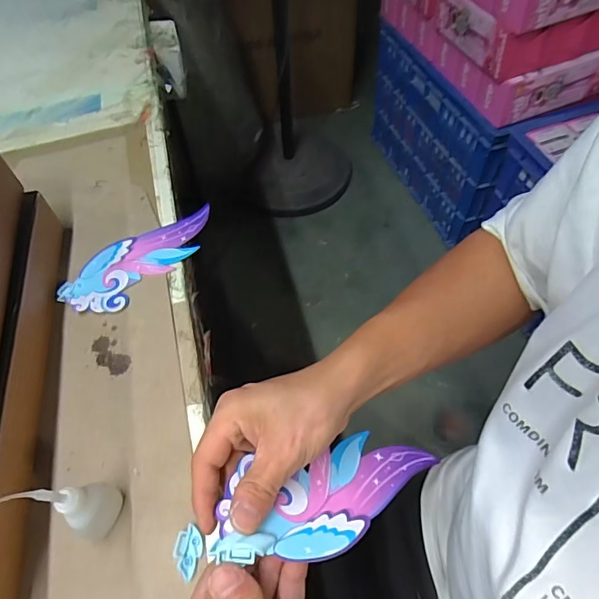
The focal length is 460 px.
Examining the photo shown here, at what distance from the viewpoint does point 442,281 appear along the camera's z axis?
14.04 inches

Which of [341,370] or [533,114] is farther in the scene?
[533,114]

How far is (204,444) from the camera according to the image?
0.922 ft

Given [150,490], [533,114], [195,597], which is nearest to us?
[195,597]

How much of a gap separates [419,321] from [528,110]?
919mm

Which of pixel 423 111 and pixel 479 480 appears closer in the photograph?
pixel 479 480

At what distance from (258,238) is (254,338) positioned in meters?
0.325

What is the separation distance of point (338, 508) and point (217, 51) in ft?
3.826

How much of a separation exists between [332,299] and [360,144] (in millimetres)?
681

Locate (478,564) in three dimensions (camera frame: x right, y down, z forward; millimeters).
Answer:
(122, 181, 312)

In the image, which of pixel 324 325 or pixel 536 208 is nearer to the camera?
pixel 536 208

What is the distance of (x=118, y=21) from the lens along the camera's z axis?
73.6 cm

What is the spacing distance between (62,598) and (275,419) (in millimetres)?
200

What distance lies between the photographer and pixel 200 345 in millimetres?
420

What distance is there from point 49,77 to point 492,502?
765 mm

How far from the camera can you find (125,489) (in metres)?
0.348

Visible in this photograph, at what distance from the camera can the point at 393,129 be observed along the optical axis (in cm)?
152.6

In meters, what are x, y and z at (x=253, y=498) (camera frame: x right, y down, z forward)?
(-0.027, 0.117, 0.270)

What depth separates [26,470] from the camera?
0.353 metres

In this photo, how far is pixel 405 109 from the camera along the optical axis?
142.1 cm

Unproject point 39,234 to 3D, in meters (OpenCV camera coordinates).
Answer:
(-0.258, -0.064, 0.453)

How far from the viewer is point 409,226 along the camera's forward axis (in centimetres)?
143.4

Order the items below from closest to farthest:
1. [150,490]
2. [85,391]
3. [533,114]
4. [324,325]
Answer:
1. [150,490]
2. [85,391]
3. [533,114]
4. [324,325]
